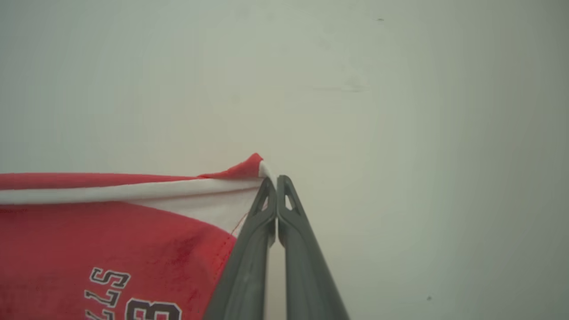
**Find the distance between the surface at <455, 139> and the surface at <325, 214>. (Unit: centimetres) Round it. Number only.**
17

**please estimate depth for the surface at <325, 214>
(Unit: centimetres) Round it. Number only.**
24

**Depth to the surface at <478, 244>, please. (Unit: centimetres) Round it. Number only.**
27

